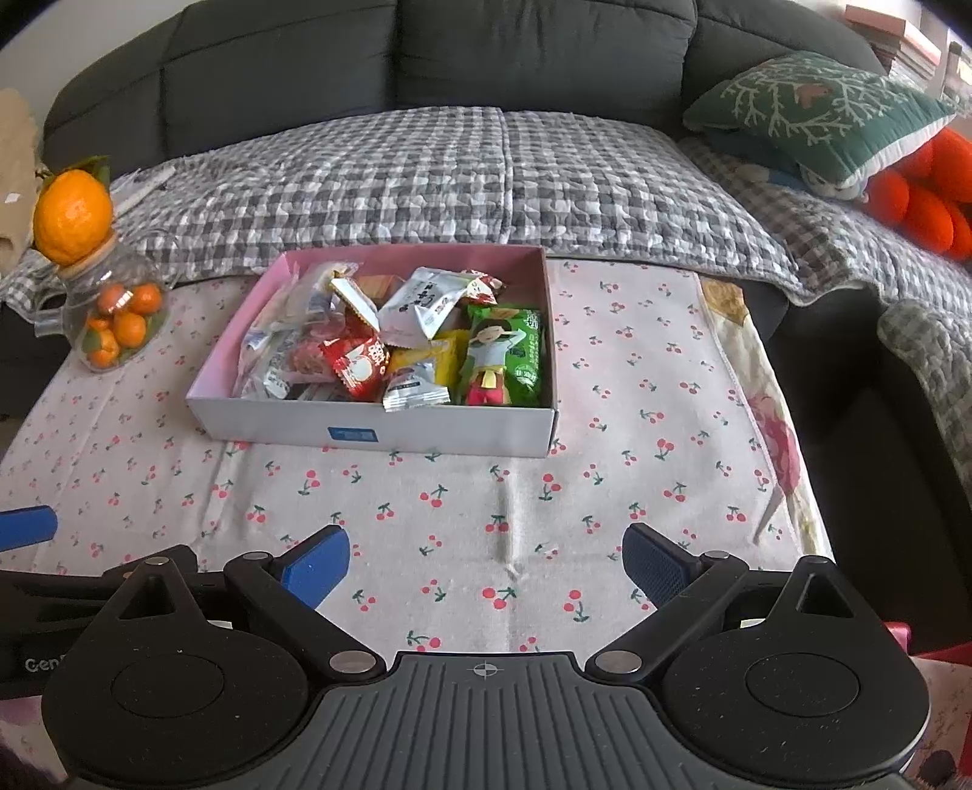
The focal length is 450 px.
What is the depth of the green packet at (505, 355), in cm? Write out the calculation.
Real size ≈ 4.7 cm
Endpoints: (466, 355), (539, 356)
Size in pixels = √((539 − 466)² + (356 − 355)²) = 73 px
Distance from the camera = focal length × real size / size in pixels = 450 × 4.7 / 73 = 29.0 cm
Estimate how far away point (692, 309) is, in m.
0.386
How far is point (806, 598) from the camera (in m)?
0.069
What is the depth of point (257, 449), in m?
0.290
